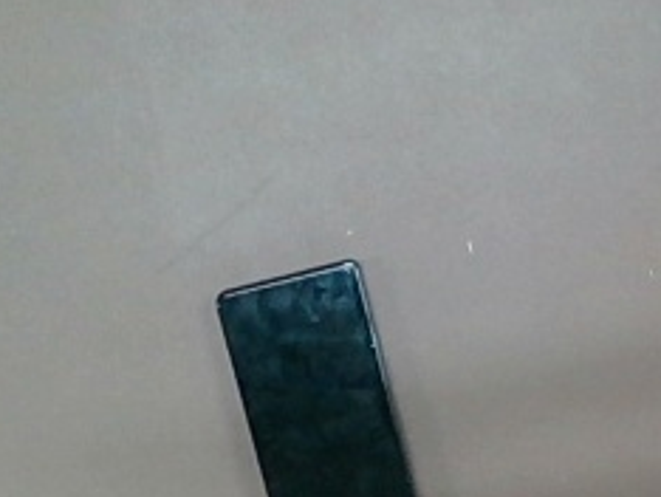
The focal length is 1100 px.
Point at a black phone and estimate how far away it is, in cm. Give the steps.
Position in the image: (303, 343)
Opposite edges: (255, 446), (395, 410)
Apparent span = √((395 − 255)² + (446 − 410)²) = 145 px
Physical span ≈ 7.2 cm
Depth = focal length × physical span ÷ apparent span = 1100 × 7.2 ÷ 145 = 54.6 cm
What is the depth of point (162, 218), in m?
0.532
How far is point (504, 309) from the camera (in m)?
0.541
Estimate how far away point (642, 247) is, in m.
0.534
